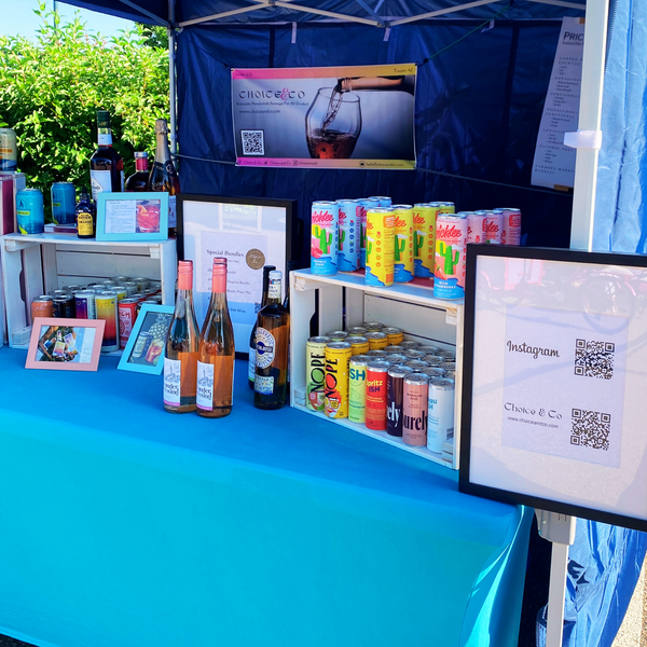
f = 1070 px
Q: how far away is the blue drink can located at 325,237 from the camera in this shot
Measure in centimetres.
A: It's 216.1cm away.
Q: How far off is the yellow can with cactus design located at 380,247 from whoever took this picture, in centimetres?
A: Maybe 206.1cm.
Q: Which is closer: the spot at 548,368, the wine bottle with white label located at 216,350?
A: The spot at 548,368 is in front.
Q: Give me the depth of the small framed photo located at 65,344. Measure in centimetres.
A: 253.8cm, roughly.
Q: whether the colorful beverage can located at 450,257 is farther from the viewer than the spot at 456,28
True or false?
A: false
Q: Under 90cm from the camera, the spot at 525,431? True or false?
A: false
